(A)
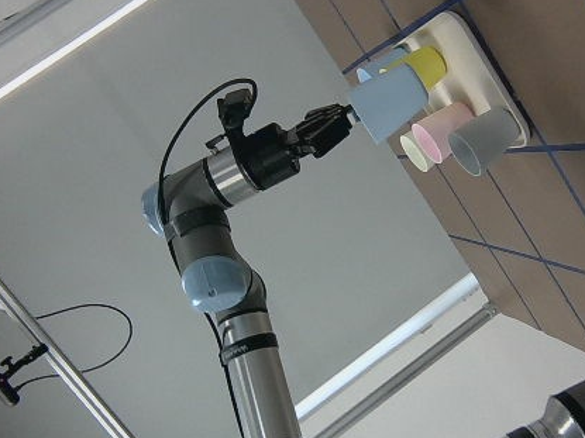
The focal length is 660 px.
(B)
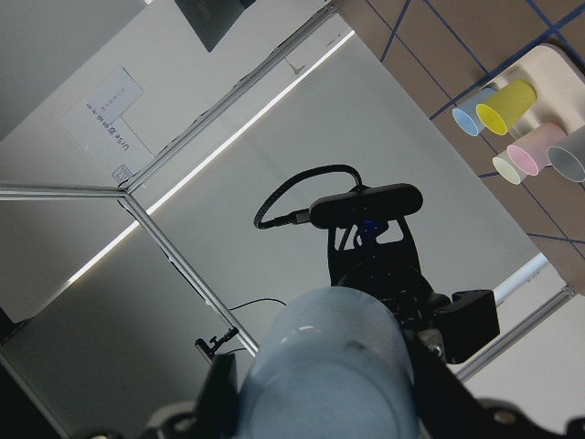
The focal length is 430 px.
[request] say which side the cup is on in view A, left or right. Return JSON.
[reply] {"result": "right"}
